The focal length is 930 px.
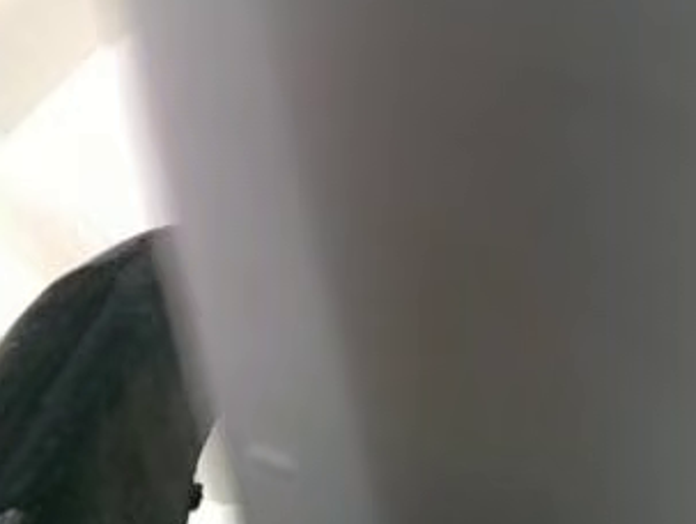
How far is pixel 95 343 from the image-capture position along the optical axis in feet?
0.242

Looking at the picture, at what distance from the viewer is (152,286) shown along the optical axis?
79 millimetres

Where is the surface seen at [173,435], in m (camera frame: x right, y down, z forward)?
(-0.015, 0.015, 0.084)

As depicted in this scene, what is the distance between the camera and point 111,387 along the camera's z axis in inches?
2.79

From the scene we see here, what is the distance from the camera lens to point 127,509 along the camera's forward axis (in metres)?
0.079

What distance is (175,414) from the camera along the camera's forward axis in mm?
84

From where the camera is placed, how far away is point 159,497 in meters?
0.084

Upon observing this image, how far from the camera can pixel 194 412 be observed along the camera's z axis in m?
0.088

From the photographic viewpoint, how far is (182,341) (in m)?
0.083

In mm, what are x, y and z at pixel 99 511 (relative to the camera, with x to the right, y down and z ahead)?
(-18, 18, 74)

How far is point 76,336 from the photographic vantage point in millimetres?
74
